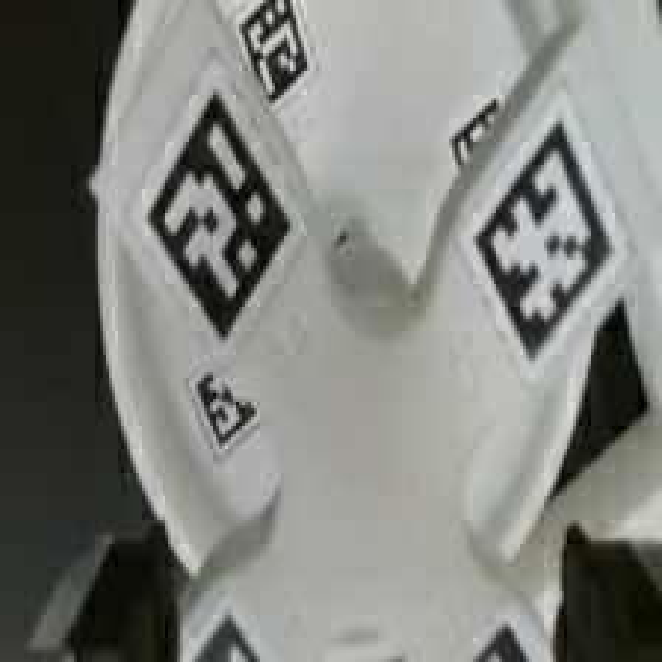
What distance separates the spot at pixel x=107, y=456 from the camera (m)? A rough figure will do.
0.22 m.
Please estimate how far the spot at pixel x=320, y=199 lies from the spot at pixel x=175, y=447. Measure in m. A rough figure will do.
0.09 m.
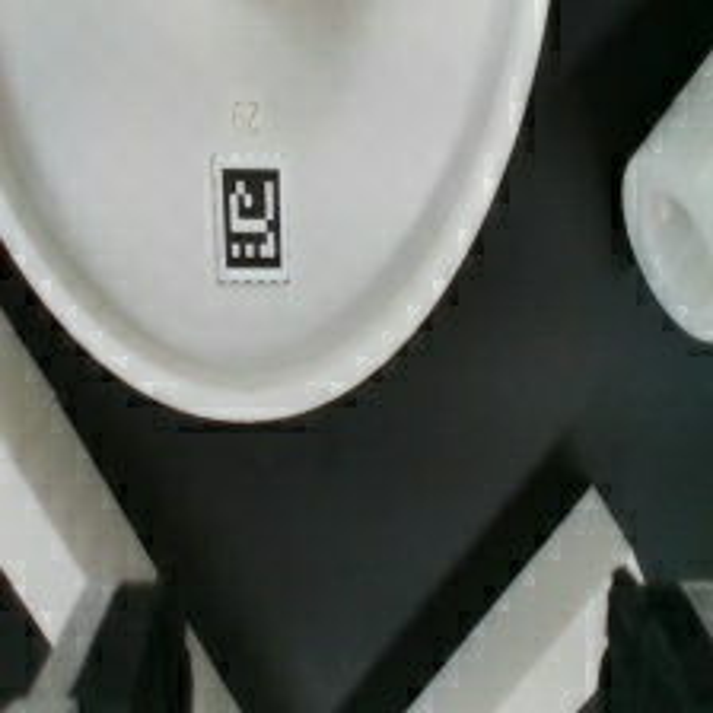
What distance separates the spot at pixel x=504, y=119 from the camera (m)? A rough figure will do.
0.18 m.
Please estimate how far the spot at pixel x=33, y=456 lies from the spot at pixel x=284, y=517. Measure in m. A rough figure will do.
0.09 m.
